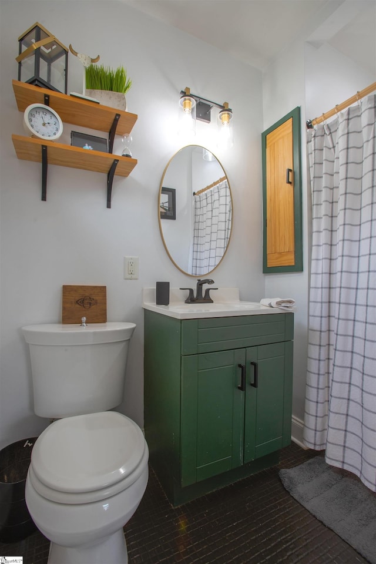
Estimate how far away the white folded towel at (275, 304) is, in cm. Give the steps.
Edges: (259, 303), (294, 304)
Physical span ≈ 18.5 cm
Apparent span = √((294 - 259)² + (304 - 303)²) = 35 px
Focal length ≈ 260 px
Distance from the camera = focal length × physical span / apparent span = 260 × 18.5 / 35 = 137.4 cm
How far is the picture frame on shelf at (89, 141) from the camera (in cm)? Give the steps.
Edges: (70, 137), (108, 146)
Physical span ≈ 20.1 cm
Apparent span = √((108 - 70)² + (146 - 137)²) = 39 px
Distance from the camera = focal length × physical span / apparent span = 260 × 20.1 / 39 = 134.0 cm
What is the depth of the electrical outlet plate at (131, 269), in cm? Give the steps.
Edges: (131, 256), (131, 280)
Physical span ≈ 13.5 cm
Apparent span = 280 - 256 = 24 px
Distance from the camera = focal length × physical span / apparent span = 260 × 13.5 / 24 = 146.2 cm
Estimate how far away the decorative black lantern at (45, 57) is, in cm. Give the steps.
Edges: (39, 23), (39, 87)
Physical span ≈ 28.8 cm
Apparent span = 87 - 23 = 64 px
Distance from the camera = focal length × physical span / apparent span = 260 × 28.8 / 64 = 117.0 cm
